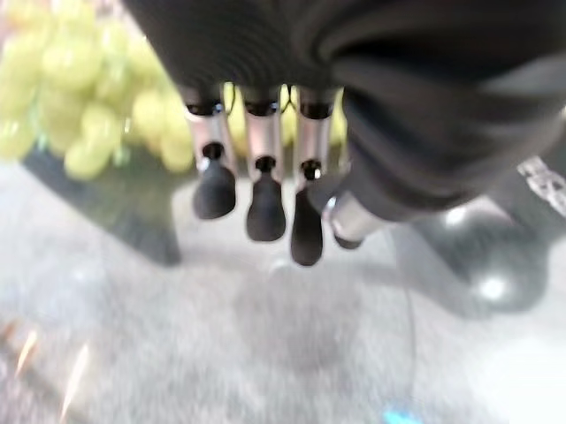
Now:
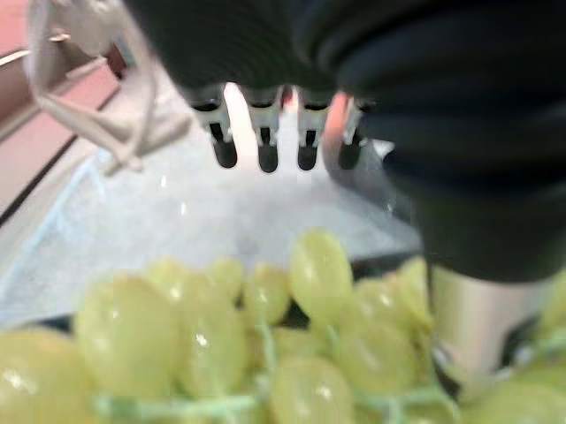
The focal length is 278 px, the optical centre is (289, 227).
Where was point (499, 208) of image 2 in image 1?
on the gripper
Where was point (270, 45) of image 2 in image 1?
on the gripper
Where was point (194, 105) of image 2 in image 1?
on the gripper
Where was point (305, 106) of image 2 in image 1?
on the gripper
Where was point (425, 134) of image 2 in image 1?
on the gripper
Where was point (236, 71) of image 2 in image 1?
on the gripper
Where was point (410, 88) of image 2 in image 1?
on the gripper
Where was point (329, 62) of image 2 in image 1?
on the gripper
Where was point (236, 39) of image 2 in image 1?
on the gripper
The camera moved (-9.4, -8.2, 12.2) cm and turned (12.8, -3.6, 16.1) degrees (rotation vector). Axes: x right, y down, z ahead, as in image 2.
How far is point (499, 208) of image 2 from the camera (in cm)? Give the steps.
Same point in image 1: it moves with the camera, so can't triangulate
Depth by eye ≈ 4.6 cm
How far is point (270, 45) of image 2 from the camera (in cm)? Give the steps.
Same point in image 1: it moves with the camera, so can't triangulate
Depth by eye ≈ 7.0 cm
